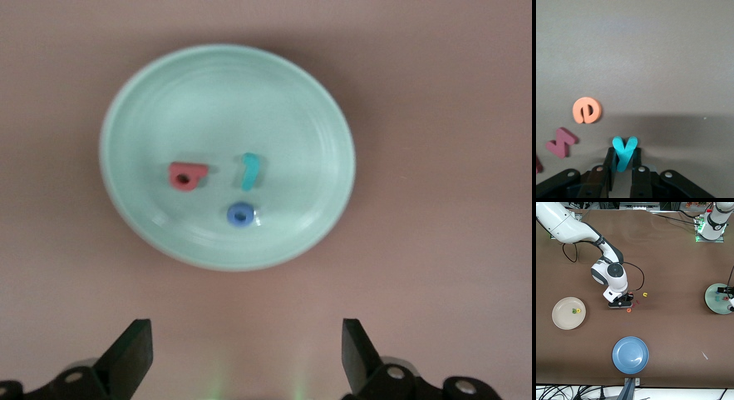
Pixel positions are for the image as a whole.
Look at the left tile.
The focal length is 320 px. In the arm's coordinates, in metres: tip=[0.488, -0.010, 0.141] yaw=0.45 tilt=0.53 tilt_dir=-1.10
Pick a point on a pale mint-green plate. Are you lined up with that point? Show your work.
Pale mint-green plate: pixel (150, 100)
Going straight down, the gripper lands at: (252, 183)
Gap right in the picture ~ -0.074 m
Gap up in the picture ~ 0.071 m
Picture right, in the arm's axes = (cos(yaw), sin(yaw)) = (cos(0.45), sin(0.45)) = (0.900, 0.435)
Picture up, in the arm's axes = (-sin(yaw), cos(yaw)) = (-0.435, 0.900)
Move = gap right * picture right + gap up * picture up = -0.074 * (0.900, 0.435) + 0.071 * (-0.435, 0.900) = (-0.097, 0.032) m
Target = tip + move = (0.488, -0.010) + (-0.097, 0.032) = (0.391, 0.022) m
Distance to move = sqrt((-0.097)**2 + 0.032**2) = 0.102 m
Lined up (within 0.02 m)? 0.102 >= 0.02, so no
